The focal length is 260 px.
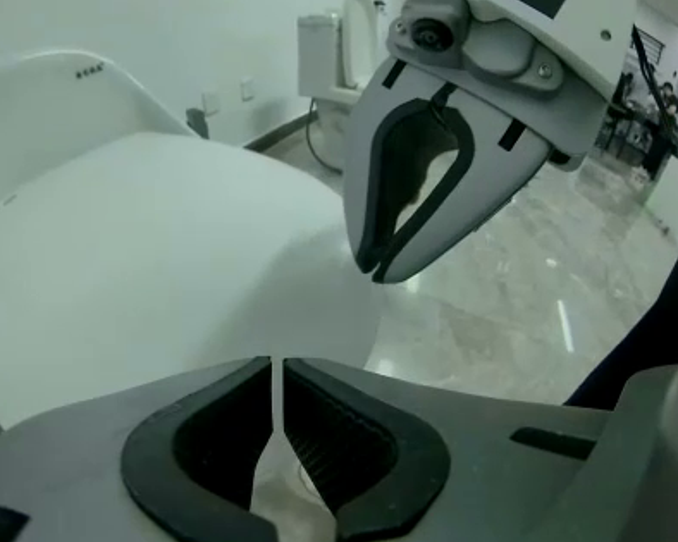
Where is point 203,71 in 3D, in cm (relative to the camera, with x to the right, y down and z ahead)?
(-47.1, -74.5, 70.4)

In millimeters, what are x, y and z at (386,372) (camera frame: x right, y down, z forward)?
(117, 241, 626)

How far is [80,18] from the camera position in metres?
0.241

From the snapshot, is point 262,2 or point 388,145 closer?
point 388,145

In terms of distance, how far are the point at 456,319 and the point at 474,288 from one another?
0.519ft

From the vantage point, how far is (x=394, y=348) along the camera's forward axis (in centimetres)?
67.0

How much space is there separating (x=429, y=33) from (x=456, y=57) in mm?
16

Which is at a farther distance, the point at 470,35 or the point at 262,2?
the point at 262,2

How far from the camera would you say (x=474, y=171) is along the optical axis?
10.5 centimetres

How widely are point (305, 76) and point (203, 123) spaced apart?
55.3cm

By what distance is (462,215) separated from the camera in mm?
112

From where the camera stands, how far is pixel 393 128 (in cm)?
12.3

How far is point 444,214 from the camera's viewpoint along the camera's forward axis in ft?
0.379

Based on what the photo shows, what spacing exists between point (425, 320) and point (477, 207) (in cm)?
67.8

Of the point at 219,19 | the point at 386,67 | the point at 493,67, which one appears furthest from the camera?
the point at 219,19

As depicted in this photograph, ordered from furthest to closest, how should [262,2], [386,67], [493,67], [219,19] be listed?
[262,2], [219,19], [386,67], [493,67]

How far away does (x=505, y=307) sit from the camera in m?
0.830

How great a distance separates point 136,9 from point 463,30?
909 millimetres

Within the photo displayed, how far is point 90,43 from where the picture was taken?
30.6 centimetres

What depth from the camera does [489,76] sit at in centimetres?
8.7

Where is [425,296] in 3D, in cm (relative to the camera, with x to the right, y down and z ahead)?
(25.9, 7.9, 79.7)

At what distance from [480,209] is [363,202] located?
0.056 meters

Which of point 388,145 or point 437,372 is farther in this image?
point 437,372
